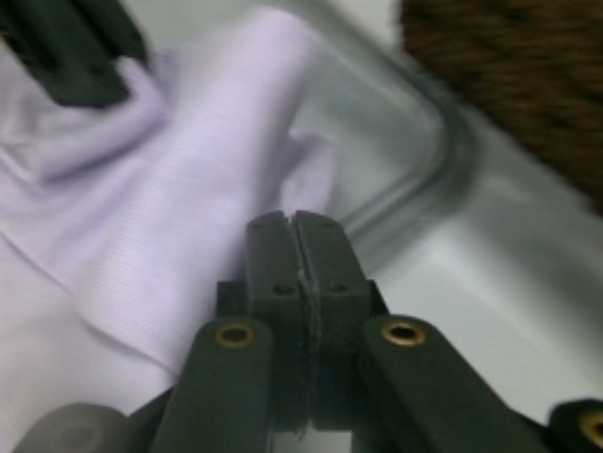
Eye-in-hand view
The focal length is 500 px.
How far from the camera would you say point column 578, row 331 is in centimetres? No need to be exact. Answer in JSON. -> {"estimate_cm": 13}
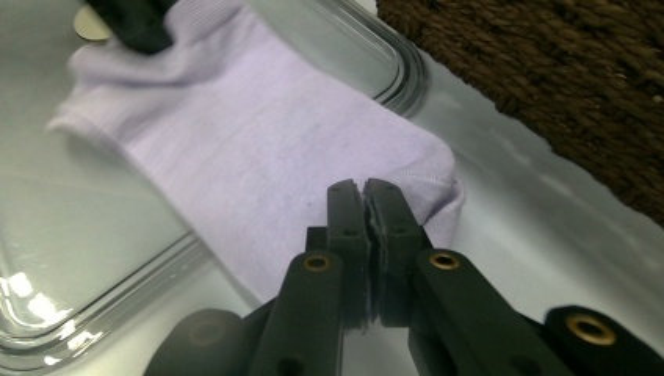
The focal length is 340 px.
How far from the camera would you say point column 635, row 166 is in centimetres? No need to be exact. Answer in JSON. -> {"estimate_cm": 11}
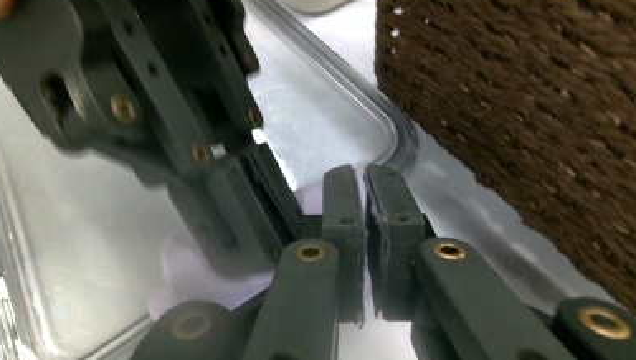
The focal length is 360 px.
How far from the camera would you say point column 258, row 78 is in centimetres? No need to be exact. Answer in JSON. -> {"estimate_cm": 22}
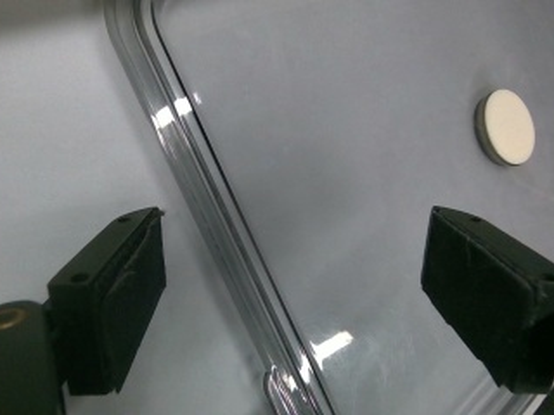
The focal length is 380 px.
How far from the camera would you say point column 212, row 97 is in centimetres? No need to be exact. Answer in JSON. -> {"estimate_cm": 11}
